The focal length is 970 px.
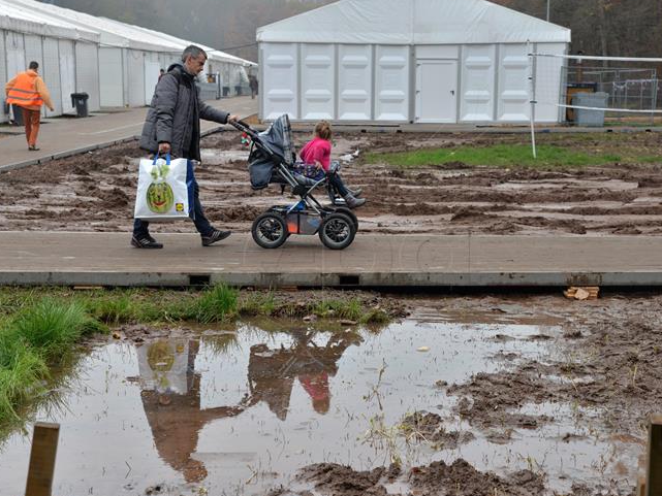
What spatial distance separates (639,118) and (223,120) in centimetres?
3466

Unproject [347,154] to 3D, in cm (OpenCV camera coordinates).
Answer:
(42, -237, 2448)

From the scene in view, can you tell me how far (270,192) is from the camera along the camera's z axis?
641 inches

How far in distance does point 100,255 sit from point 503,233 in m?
5.08

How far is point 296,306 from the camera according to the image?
8.00m

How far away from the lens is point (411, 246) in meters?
10.0

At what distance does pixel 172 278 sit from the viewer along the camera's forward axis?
8.52 m

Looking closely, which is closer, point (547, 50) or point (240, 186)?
point (240, 186)

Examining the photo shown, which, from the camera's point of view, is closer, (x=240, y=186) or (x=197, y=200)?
(x=197, y=200)

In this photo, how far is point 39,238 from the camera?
10.2 m

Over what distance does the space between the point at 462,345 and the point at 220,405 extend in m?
2.08

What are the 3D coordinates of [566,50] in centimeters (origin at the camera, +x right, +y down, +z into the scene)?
(872, -734, 3568)

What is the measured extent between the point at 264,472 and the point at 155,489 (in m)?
0.53

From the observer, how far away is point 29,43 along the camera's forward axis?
34.5m

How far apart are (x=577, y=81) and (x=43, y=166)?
23.7 metres

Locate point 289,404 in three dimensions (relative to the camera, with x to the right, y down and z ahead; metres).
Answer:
(-0.25, 0.94, 5.81)

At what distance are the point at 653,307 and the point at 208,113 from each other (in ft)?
15.5

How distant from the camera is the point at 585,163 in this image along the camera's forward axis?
69.2ft

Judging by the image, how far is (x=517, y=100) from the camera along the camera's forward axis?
116 ft

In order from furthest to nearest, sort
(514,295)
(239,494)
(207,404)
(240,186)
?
(240,186) → (514,295) → (207,404) → (239,494)

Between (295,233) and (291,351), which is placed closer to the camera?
(291,351)

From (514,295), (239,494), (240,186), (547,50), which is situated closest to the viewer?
(239,494)

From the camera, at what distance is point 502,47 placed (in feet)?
116
